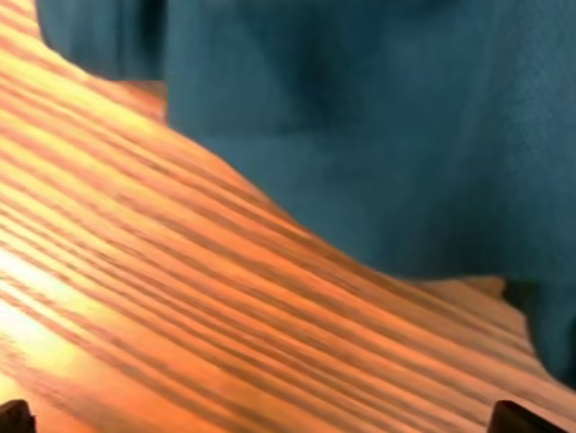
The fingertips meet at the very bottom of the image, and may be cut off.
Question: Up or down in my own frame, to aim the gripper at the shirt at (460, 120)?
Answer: up

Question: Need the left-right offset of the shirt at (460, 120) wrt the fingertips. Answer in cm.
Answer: 6.2 right

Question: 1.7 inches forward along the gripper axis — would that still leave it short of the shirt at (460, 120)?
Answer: Yes.

